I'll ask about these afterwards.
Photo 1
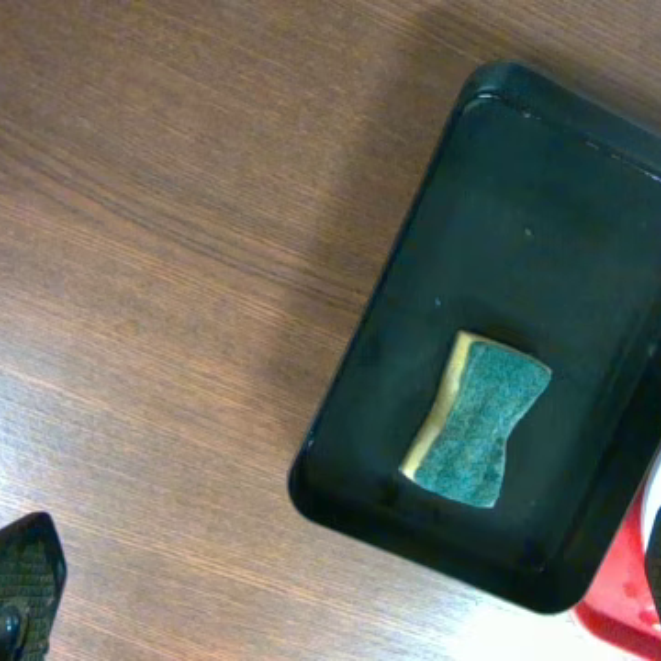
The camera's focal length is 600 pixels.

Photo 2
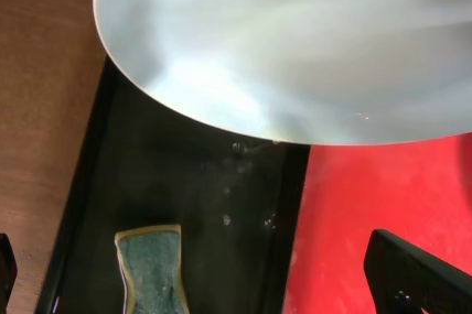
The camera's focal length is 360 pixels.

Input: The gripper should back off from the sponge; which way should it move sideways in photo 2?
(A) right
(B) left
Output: (A) right
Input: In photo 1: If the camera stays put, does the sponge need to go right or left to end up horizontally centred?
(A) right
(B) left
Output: (B) left
